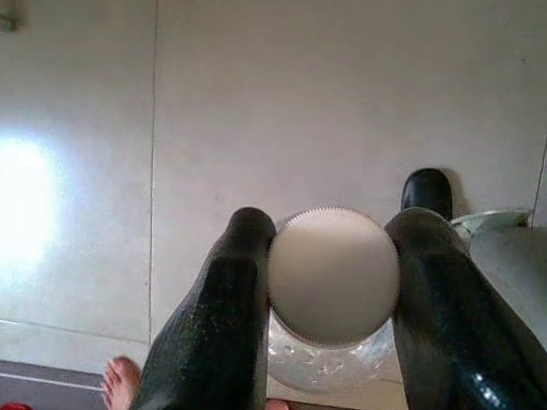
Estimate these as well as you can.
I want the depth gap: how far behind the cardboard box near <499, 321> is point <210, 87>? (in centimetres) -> Not in view.
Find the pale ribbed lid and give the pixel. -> <332, 276>
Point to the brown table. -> Not visible.
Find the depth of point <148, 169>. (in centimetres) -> 72.2
